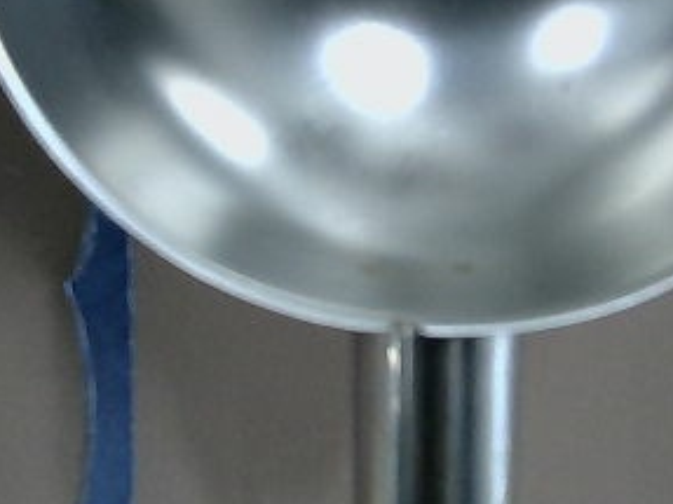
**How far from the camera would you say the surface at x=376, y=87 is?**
13.1 centimeters.

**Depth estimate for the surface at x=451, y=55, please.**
13.3 centimeters.

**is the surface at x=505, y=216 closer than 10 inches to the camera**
Yes.

